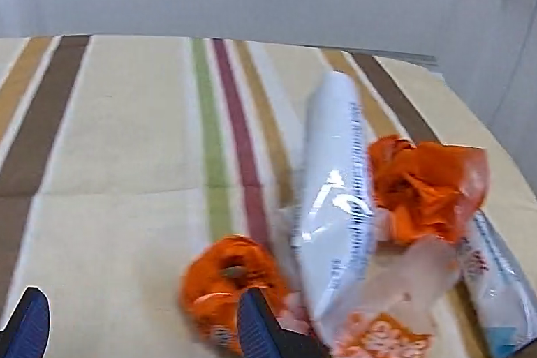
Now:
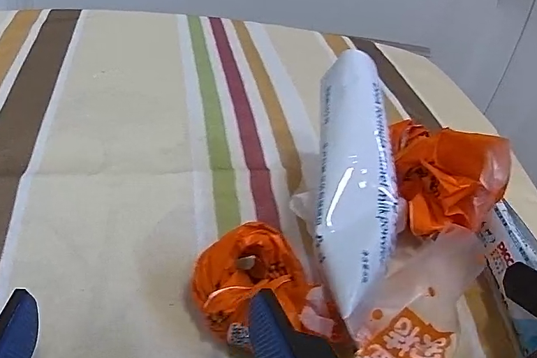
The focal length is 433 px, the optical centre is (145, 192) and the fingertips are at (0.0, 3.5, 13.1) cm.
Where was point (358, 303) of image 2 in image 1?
[328, 309]
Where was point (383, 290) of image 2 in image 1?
[360, 296]
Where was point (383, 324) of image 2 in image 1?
[361, 327]
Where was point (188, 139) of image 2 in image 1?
[186, 159]
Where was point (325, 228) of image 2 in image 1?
[301, 239]
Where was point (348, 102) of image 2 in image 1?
[326, 121]
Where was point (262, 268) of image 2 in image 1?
[246, 276]
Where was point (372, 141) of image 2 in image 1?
[348, 157]
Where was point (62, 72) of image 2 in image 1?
[72, 96]
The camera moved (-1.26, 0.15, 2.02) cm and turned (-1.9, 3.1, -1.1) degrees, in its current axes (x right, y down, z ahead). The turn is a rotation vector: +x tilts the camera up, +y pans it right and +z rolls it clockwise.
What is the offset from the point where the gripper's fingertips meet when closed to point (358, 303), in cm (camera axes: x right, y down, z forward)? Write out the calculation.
Same point in image 1: (328, 309)
Lens distortion: too large to triangulate
Estimated depth: about 12.5 cm
Right of the camera: about 6.9 cm
Down from the camera: about 3.6 cm
From the fingertips = (right, down, depth) - fingertips = (6.9, 3.6, 12.5) - (0.0, 3.5, 13.1) = (6.9, 0.1, -0.6) cm
Between the fingers? no
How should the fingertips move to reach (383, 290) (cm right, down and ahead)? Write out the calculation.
Same point in image 1: (360, 296)
Lens distortion: too large to triangulate
Estimated depth: about 15.2 cm
Right of the camera: about 9.6 cm
Down from the camera: about 3.9 cm
From the fingertips = (right, down, depth) - fingertips = (9.6, 3.9, 15.2) - (0.0, 3.5, 13.1) = (9.6, 0.4, 2.1) cm
Between the fingers? no
